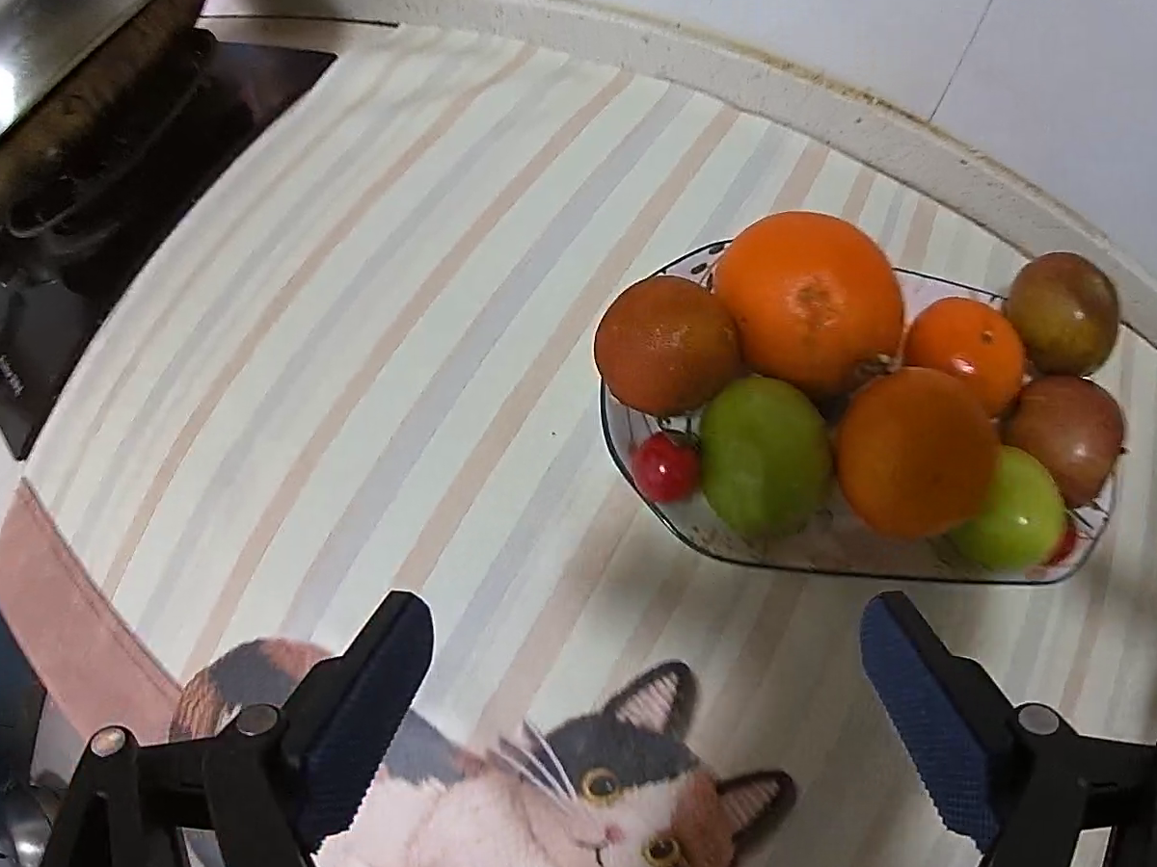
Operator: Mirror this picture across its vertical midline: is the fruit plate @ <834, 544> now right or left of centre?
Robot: left
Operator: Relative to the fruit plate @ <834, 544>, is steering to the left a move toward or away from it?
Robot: away from
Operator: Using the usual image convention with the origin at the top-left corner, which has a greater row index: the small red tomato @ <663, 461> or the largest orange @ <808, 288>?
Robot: the small red tomato
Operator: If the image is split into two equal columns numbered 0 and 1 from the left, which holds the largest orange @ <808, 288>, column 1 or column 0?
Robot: column 1
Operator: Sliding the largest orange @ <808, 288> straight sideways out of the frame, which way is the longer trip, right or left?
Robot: left
